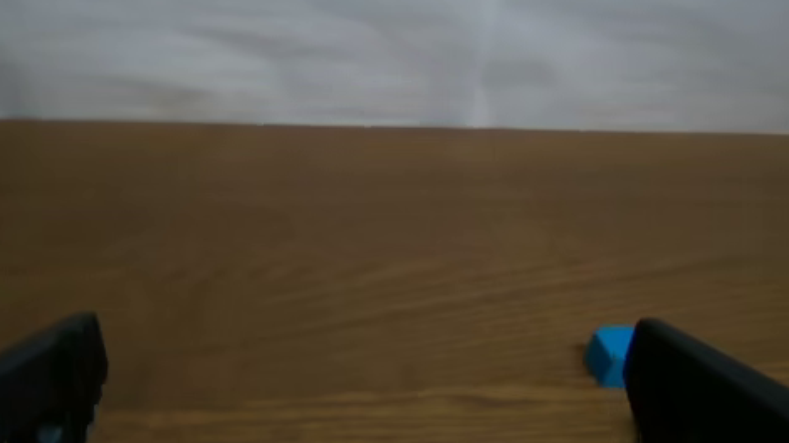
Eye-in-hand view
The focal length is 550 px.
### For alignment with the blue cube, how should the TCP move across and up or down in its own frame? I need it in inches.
6 in right, 8 in down

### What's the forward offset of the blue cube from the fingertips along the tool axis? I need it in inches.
Approx. 8 in

